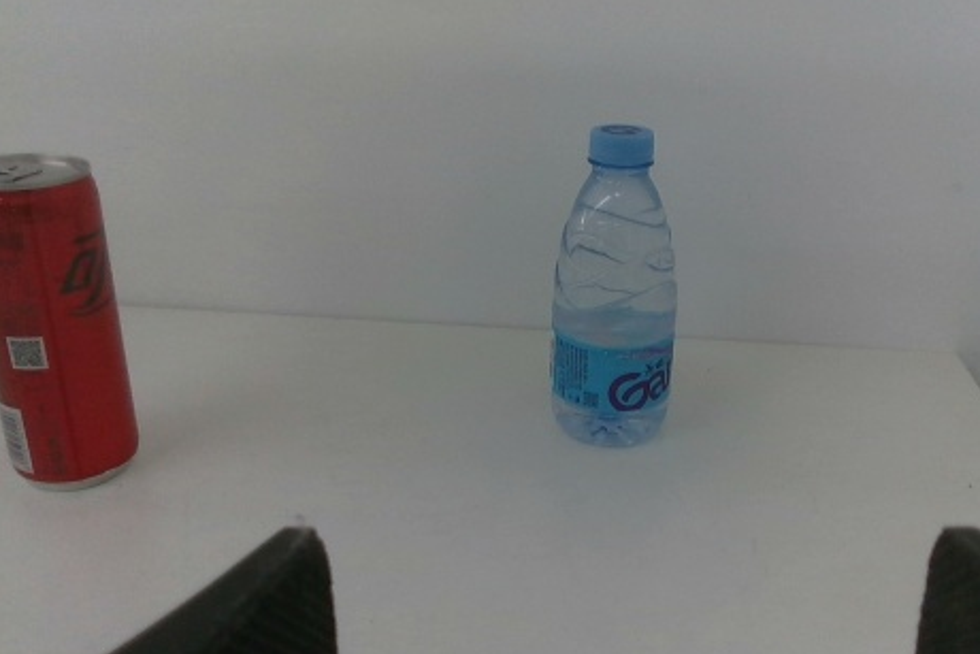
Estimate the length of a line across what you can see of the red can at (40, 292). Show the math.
Physical size ≈ 15.5 cm
Opposite edges: (18, 154), (73, 486)
Apparent size = √((73 − 18)² + (486 − 154)²) = 337 px
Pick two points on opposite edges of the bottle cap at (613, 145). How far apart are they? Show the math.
Physical size ≈ 3.0 cm
Opposite edges: (591, 145), (652, 145)
Apparent size = 652 − 591 = 61 px
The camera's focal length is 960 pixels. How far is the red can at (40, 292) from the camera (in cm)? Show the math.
Depth = focal length × physical size / apparent size = 960 × 15.5 / 337 = 44.2 cm
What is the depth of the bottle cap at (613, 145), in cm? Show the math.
Depth = focal length × physical size / apparent size = 960 × 3.0 / 61 = 47.2 cm
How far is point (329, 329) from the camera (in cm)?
64.4
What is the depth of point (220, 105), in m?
0.601
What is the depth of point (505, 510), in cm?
46.0
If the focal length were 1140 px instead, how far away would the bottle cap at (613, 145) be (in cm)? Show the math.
Depth = focal length × physical size / apparent size = 1140 × 3.0 / 61 = 56.1 cm
